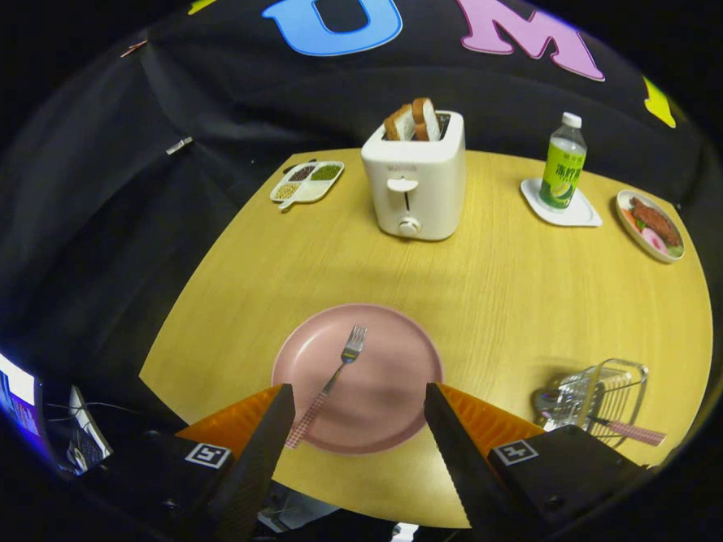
Q1. Along the viewing direction, how far away is the pink plate at (396, 392) (centimetres)? Use a full sentence.
A1. The photo places the pink plate at (396, 392) at a depth of 26.1 cm.

Q2. From the camera's point of view, is the divided snack dish at (307, 184) or the white toaster at (414, 180) farther away? Use a full sentence.
A2. Of the white toaster at (414, 180) and the divided snack dish at (307, 184), the more distant from the viewpoint is the divided snack dish.

Q3. Estimate the real-world distance between the pink plate at (396, 392) and the fork at (330, 385). (Unit: centimetres) Use a full sentence.
A3. A straight line from the pink plate at (396, 392) to the fork at (330, 385) would be 7.6 cm long.

Q4. How much more remote from the camera is point (285, 110) than the green bottle at (563, 164) (centimetres)? Use a full sentence.
A4. The difference in camera distance, point (285, 110) minus the green bottle at (563, 164), is 33.1 cm.

Q5. Checking: how far is the fork at (330, 385) from my camera right now (centimetres)? Use a full sentence.
A5. The fork at (330, 385) has a depth from the camera of 27.9 cm.

